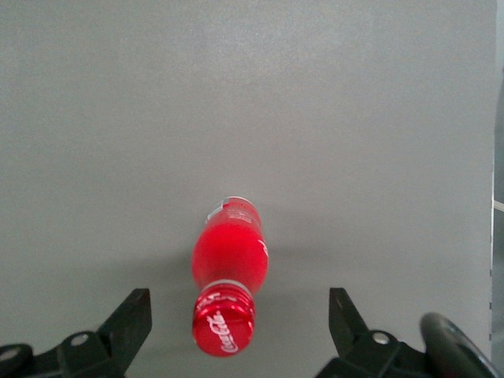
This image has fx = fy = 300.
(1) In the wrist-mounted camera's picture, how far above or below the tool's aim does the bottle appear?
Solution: Up by 0.5 inches.
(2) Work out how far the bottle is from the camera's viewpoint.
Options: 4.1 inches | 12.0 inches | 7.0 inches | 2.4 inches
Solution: 7.0 inches
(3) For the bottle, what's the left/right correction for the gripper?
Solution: Left by 0.2 inches.
